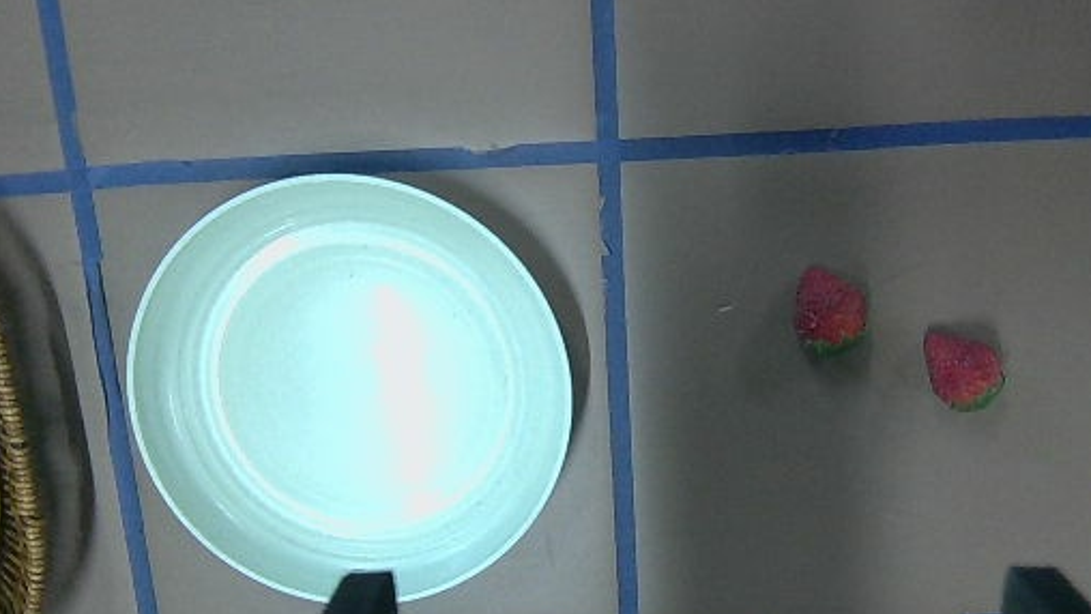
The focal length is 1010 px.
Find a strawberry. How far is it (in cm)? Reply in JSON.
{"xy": [830, 305], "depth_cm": 43.1}
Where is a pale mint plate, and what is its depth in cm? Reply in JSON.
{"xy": [346, 387], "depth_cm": 46.2}
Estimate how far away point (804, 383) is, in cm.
46.6
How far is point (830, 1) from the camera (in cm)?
42.8
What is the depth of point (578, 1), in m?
0.429
